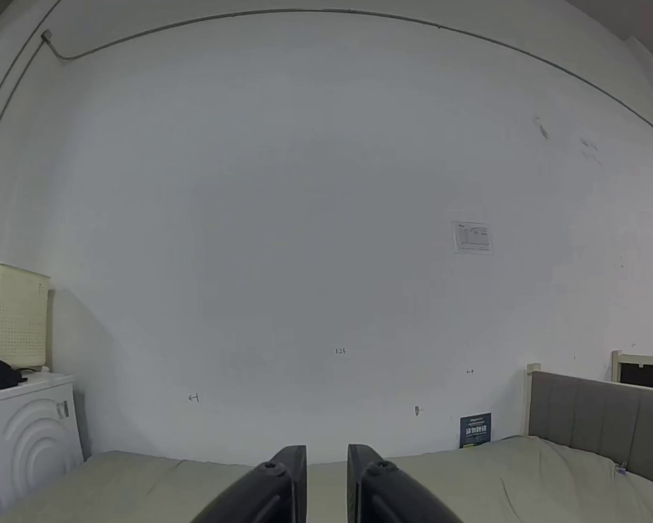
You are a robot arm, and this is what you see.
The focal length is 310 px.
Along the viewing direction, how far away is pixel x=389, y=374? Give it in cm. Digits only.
122
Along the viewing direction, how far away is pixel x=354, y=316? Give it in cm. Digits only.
127
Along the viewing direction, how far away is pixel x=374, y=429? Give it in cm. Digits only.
116
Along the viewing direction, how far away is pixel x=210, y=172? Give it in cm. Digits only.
138
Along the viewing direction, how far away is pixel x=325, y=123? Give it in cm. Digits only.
148
